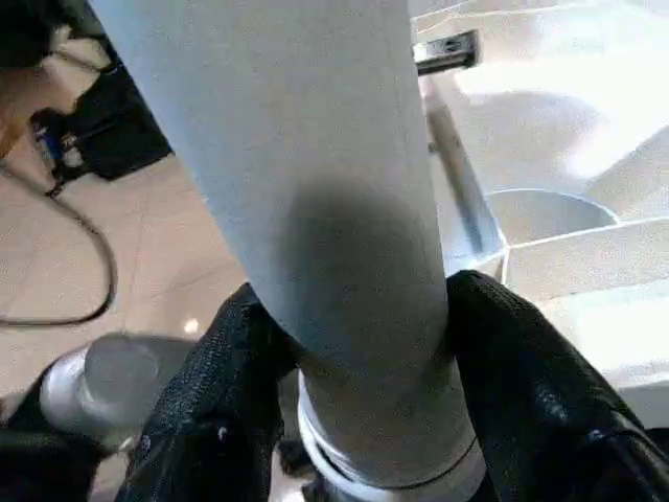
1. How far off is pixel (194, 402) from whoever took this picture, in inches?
2.6 in.
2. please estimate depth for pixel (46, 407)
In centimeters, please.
27.6 cm.
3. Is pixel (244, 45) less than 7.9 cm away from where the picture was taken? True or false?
True.
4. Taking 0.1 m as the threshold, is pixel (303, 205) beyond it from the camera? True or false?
False.
